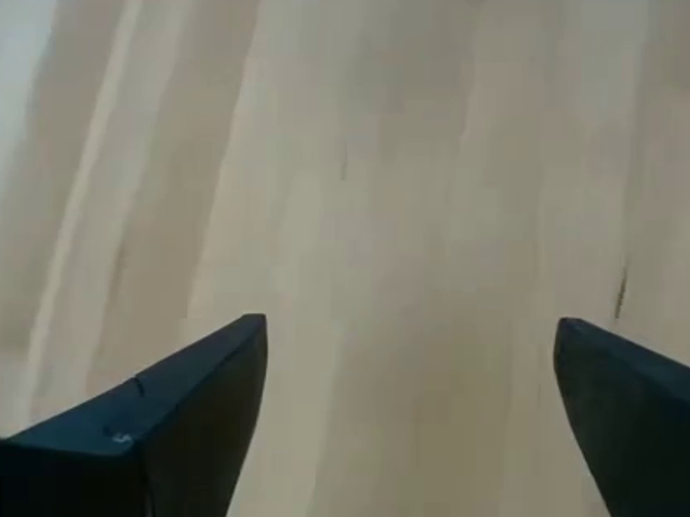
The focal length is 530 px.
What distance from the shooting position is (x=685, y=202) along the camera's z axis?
287mm

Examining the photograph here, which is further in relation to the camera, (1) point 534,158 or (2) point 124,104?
(2) point 124,104

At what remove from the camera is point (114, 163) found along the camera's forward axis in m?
0.322

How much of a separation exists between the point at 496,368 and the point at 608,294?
0.072m

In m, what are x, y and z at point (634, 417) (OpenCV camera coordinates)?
(0.042, 0.023, 0.076)

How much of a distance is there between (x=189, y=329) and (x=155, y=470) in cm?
24.2

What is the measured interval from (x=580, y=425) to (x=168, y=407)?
67 millimetres

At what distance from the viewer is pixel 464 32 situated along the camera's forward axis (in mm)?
316

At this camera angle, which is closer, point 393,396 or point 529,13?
point 393,396

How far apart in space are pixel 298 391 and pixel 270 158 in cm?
13.5

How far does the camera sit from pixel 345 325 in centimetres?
29.3

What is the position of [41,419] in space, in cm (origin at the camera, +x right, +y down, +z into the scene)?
(-17.1, 9.1, 30.0)

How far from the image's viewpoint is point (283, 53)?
325 mm

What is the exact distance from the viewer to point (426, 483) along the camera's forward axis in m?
0.275

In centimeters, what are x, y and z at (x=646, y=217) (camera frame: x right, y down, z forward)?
(16.5, -2.3, 28.7)

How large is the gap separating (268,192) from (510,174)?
13.8 centimetres

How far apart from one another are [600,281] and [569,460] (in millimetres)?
95

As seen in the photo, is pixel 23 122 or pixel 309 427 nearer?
pixel 309 427

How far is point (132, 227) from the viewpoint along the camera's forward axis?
0.314 m

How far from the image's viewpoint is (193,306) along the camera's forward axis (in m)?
0.303

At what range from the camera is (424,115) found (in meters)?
0.309
